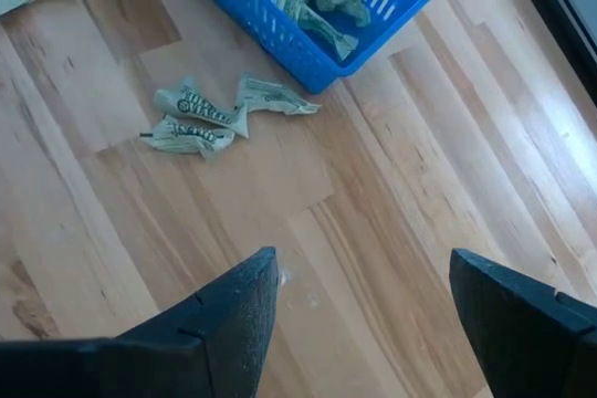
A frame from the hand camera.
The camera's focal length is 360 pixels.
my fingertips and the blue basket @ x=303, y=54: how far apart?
Approximately 16.1 centimeters.
